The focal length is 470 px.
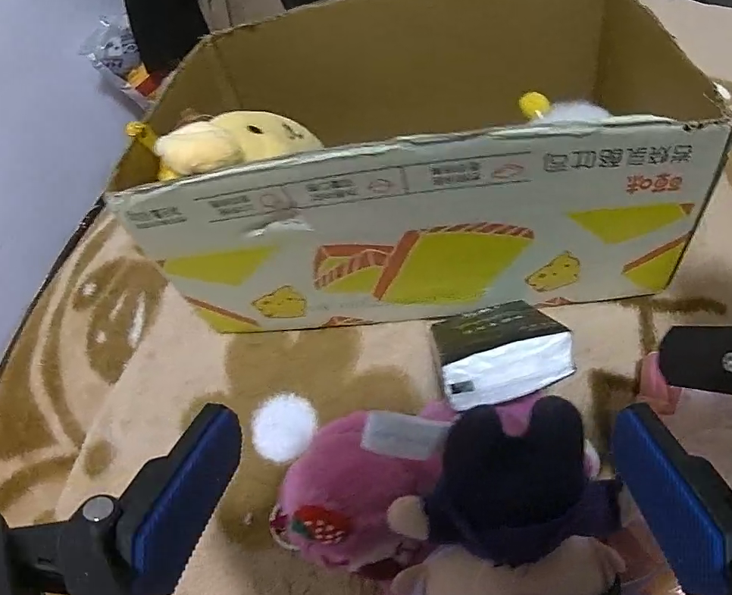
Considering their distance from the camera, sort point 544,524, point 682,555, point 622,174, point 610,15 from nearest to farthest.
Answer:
point 682,555
point 544,524
point 622,174
point 610,15

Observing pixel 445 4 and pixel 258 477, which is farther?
pixel 445 4

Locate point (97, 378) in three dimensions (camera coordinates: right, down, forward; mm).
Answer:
(-180, 54, 271)

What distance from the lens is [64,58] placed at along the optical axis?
2.892 ft

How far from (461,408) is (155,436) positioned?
16.3 centimetres

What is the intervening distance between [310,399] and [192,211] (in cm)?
10.3

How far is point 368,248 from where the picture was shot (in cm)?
18.3

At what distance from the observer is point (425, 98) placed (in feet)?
0.905

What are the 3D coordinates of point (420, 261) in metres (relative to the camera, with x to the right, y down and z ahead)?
(0.022, -0.015, 0.190)

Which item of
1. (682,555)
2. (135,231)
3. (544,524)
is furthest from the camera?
(135,231)

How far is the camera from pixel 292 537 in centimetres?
14.6

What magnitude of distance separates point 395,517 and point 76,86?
126.6 centimetres

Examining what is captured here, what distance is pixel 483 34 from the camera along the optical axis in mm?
234

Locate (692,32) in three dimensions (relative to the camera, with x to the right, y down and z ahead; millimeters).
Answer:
(336, -280, 343)

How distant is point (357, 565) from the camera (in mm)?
140

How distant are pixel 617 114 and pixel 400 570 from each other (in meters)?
0.259

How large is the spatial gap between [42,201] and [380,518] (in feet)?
3.868

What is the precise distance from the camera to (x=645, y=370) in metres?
0.170

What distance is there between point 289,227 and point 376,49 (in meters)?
0.145

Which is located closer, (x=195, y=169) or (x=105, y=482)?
(x=195, y=169)

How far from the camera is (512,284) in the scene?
200 millimetres

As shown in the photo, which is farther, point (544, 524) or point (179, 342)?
point (179, 342)

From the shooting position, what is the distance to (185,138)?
0.500 feet
